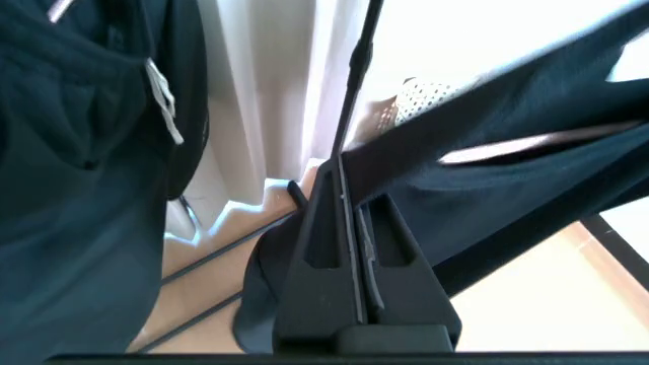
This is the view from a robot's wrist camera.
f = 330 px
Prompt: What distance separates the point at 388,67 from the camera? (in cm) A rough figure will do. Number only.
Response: 93

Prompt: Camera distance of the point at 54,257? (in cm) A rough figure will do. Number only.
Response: 28

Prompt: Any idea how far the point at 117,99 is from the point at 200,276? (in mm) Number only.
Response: 937

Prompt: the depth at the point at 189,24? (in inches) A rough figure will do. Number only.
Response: 17

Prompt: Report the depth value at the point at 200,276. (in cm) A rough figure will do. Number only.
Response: 110

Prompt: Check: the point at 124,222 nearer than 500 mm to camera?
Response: Yes

